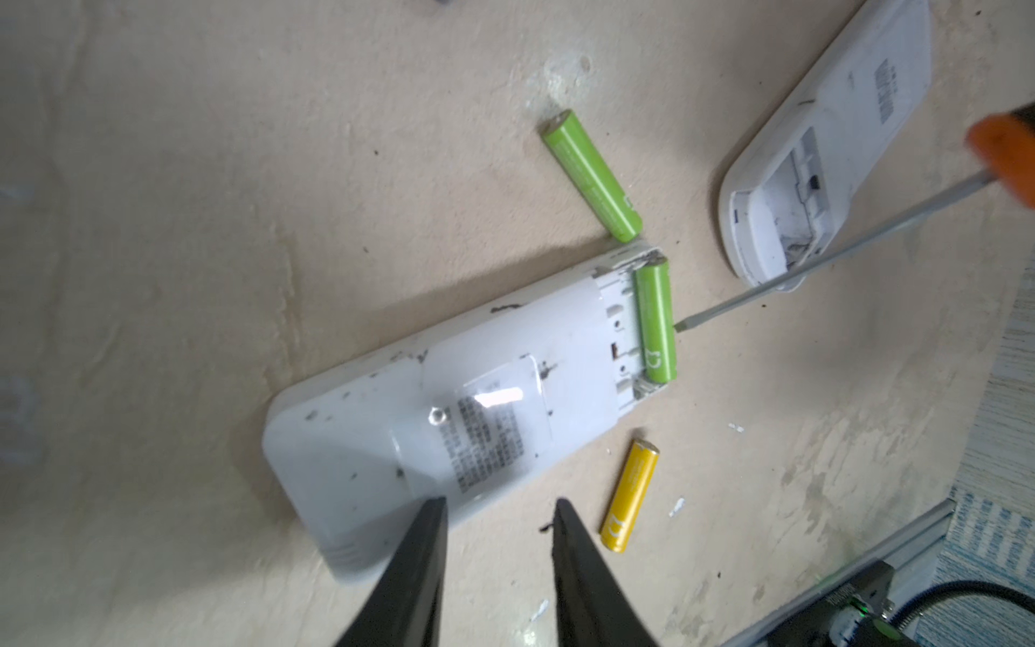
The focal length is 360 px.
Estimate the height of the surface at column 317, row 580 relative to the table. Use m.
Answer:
0.000
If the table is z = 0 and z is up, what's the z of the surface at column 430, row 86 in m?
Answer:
0.000
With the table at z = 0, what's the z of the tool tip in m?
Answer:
0.027
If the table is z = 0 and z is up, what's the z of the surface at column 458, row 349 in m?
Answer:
0.015
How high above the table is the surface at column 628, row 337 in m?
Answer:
0.015
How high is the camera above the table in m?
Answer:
0.100
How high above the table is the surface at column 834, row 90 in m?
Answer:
0.016
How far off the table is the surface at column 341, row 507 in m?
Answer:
0.016
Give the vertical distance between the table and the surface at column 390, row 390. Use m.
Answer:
0.016
